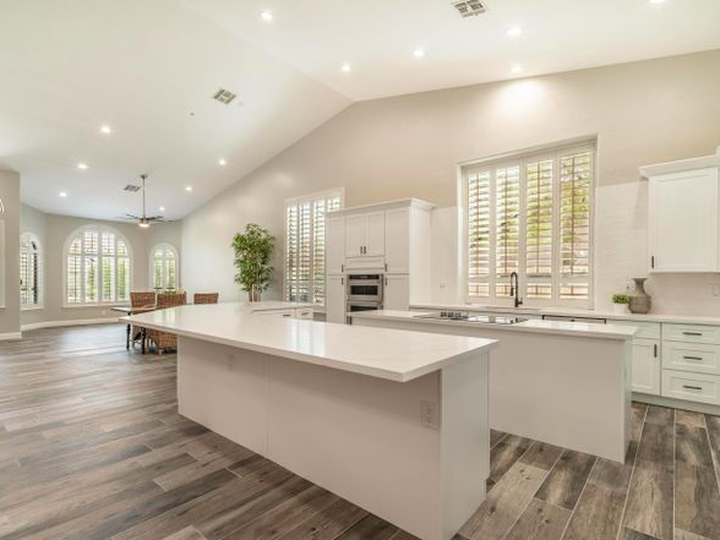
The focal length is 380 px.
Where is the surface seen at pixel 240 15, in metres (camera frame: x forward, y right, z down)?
(4.16, -1.35, -2.86)

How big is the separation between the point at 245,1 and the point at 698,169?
15.7ft

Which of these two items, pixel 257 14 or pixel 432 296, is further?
pixel 432 296

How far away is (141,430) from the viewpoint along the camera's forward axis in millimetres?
2992

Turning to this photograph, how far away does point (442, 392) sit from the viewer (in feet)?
5.80

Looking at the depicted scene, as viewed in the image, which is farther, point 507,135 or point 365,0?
point 507,135

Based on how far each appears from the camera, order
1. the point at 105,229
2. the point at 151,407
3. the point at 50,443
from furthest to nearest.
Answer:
the point at 105,229
the point at 151,407
the point at 50,443

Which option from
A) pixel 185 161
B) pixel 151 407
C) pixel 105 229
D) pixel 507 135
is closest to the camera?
pixel 151 407

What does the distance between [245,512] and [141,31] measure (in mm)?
5130

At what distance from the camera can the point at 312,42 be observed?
181 inches

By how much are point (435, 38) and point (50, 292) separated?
10.6 meters

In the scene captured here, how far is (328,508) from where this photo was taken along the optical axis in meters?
2.05

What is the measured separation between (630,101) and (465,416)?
4270mm

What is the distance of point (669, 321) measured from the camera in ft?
12.4

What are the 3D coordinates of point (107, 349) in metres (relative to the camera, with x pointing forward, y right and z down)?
(6.27, -4.40, 1.38)

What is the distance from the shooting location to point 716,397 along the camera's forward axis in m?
3.62

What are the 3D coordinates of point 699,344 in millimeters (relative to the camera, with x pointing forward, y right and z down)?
(3695, 3093, 684)

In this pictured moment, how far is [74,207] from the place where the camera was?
29.7 ft

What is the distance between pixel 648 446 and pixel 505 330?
1.31 m

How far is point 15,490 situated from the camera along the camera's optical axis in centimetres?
211

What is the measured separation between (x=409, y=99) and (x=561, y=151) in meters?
2.36

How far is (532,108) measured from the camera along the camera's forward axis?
194 inches
